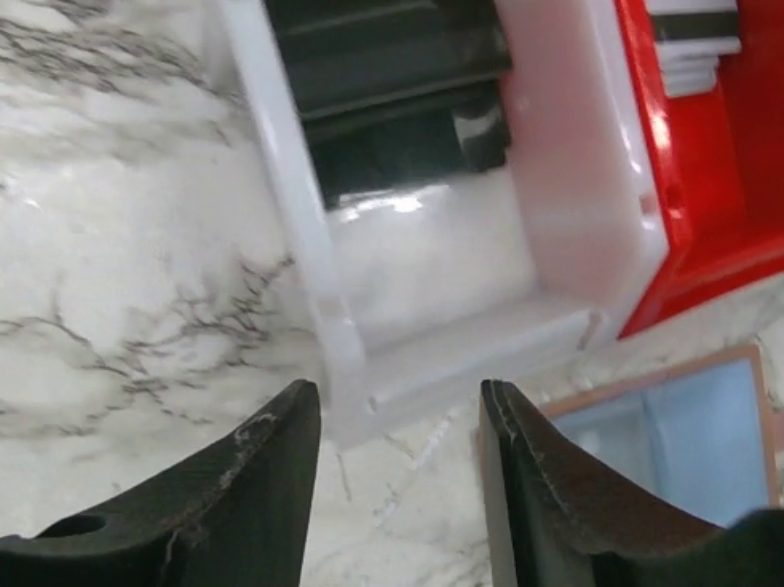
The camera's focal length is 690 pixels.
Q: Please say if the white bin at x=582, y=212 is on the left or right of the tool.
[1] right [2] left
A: [1] right
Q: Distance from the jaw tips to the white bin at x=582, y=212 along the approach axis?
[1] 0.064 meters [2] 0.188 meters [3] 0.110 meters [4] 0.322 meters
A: [3] 0.110 meters
